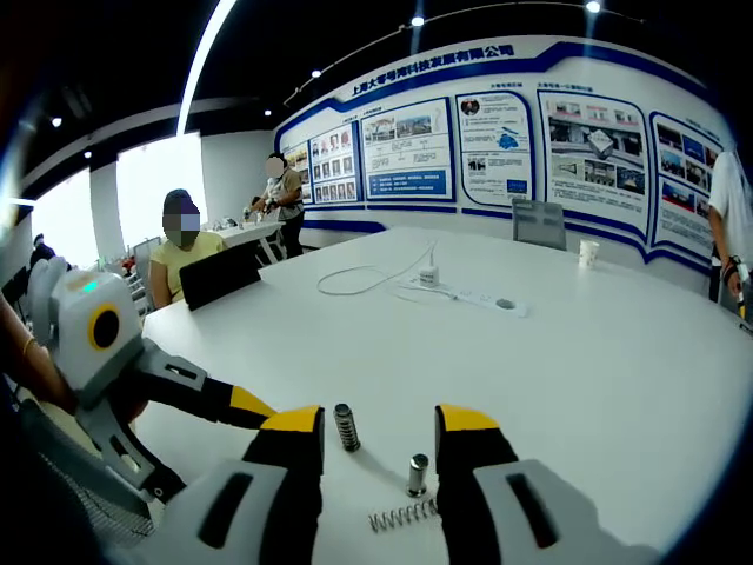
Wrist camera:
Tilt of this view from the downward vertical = 68°
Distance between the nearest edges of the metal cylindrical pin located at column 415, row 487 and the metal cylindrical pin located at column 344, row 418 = 6.1 cm
